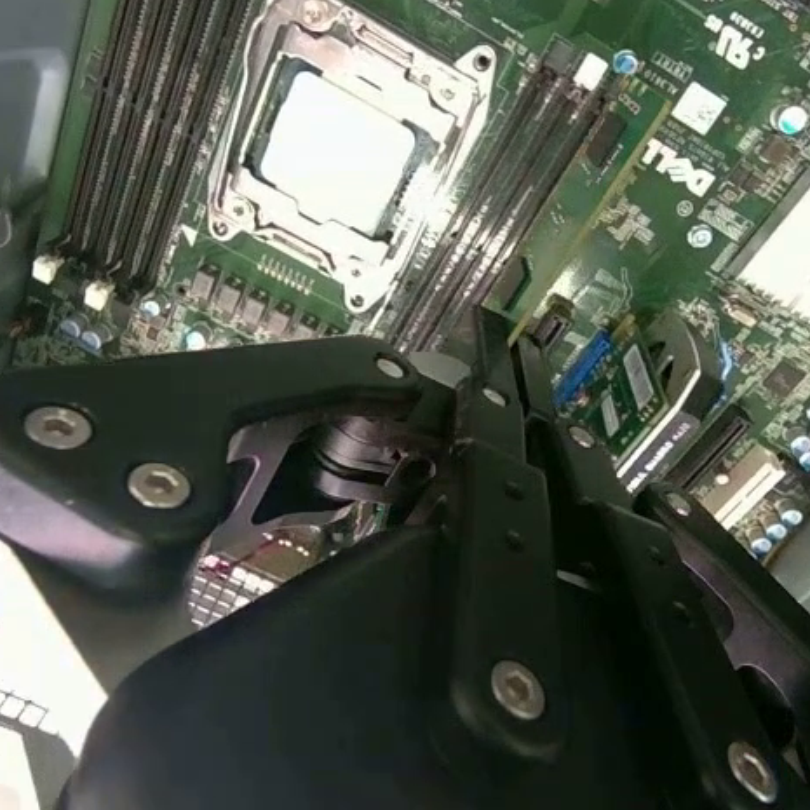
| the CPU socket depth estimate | 8.9 inches |
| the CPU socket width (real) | 3.0 inches |
